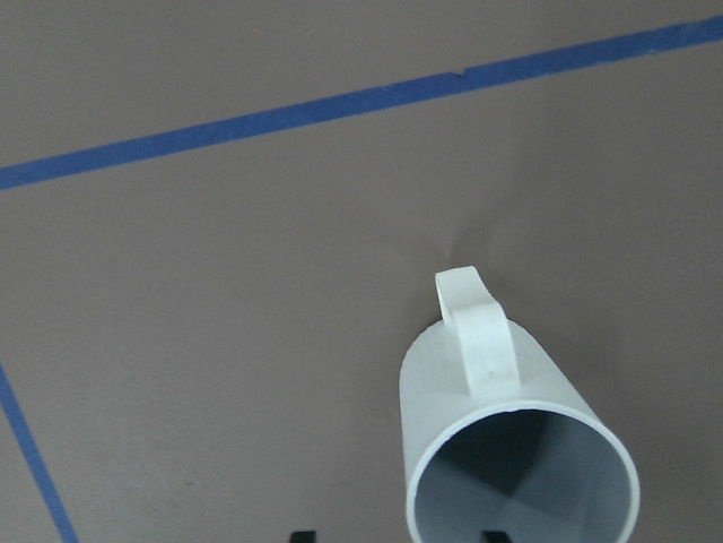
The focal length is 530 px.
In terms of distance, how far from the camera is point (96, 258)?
26.1 cm

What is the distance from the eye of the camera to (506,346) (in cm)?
18.7

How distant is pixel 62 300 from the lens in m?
0.268

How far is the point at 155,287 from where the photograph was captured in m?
0.264

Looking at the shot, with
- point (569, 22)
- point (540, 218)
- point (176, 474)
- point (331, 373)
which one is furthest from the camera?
point (176, 474)

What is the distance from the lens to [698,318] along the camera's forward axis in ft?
0.849

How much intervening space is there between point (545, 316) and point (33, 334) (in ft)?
0.864

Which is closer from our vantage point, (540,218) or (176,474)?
(540,218)

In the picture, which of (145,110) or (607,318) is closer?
(145,110)

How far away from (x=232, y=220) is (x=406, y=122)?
94 millimetres

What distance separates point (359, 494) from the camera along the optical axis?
296 mm

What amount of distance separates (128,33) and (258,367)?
0.168m

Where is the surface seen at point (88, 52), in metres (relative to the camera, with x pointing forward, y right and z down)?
(0.232, -0.121, -0.098)

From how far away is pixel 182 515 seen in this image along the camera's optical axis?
0.999 feet

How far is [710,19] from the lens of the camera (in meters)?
0.220

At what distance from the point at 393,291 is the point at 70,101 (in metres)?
0.174

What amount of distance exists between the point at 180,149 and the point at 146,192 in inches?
1.07

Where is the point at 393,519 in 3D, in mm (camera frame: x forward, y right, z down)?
(301, 18, 140)

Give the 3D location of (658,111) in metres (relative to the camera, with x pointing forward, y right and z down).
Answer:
(0.232, 0.131, -0.072)

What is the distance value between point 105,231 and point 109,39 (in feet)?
0.287

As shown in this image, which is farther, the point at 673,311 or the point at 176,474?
the point at 176,474

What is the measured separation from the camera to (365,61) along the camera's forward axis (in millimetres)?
230

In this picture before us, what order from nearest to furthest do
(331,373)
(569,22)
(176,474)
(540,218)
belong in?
(569,22), (540,218), (331,373), (176,474)
